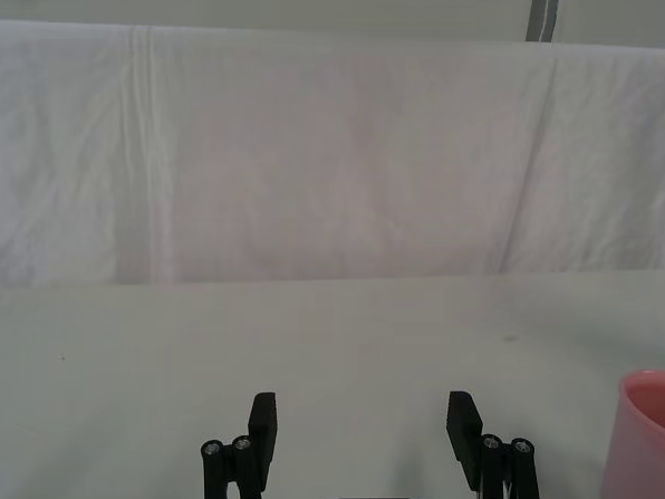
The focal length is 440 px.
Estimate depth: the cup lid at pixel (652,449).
I'd say 232 mm.
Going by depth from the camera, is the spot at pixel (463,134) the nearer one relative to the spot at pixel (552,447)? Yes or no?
No
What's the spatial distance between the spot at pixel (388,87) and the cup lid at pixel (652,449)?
It comes to 435 mm.
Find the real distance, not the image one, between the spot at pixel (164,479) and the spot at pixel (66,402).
~132 mm
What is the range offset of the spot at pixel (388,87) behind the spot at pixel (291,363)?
The spot at pixel (388,87) is farther by 113 mm.
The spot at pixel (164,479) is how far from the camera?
It's 299 mm away.
